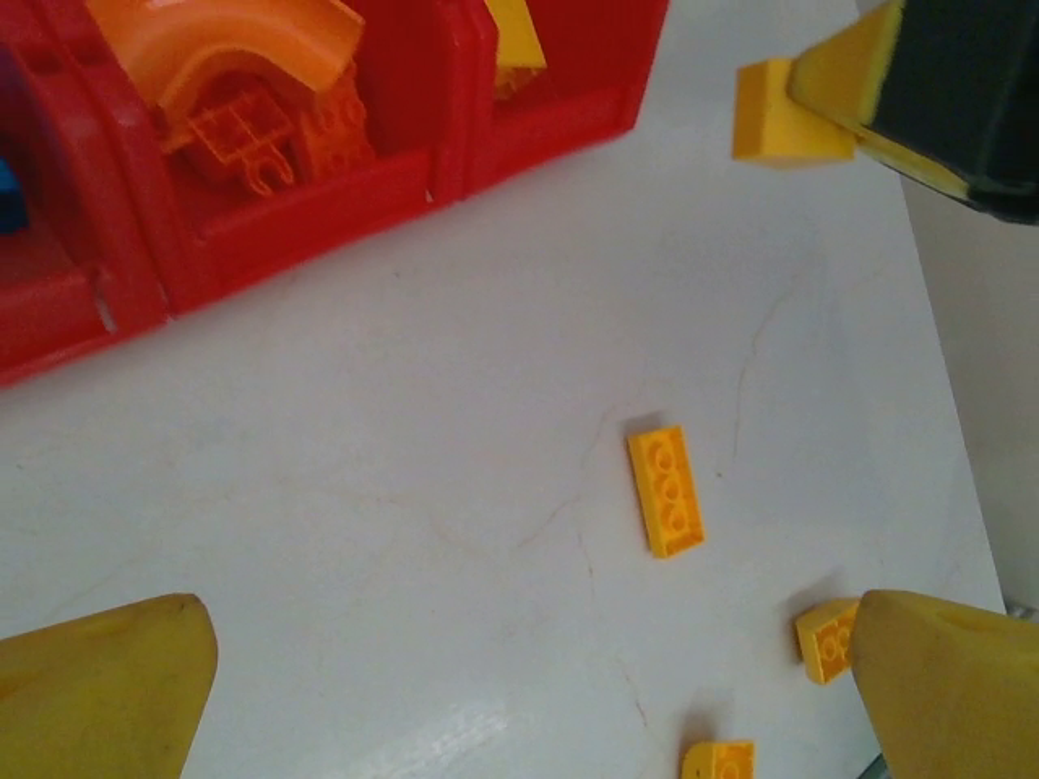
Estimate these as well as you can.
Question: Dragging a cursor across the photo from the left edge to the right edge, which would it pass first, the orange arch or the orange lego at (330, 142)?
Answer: the orange arch

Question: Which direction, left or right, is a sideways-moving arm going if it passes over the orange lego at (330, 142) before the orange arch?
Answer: left

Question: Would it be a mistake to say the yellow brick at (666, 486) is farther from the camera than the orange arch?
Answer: no

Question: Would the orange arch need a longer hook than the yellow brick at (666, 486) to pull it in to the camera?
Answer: no

